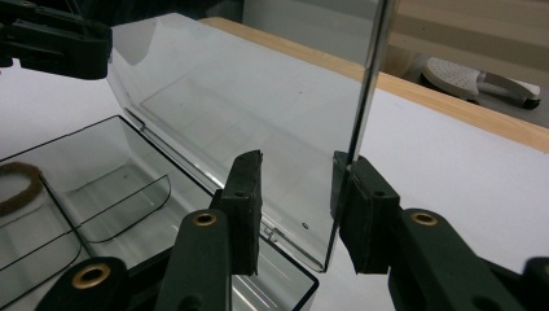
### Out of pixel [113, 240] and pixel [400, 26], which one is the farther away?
Pixel [400, 26]

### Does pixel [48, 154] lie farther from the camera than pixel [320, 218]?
Yes

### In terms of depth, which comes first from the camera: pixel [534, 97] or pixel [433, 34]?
Pixel [433, 34]

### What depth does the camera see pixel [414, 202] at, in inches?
8.2 in

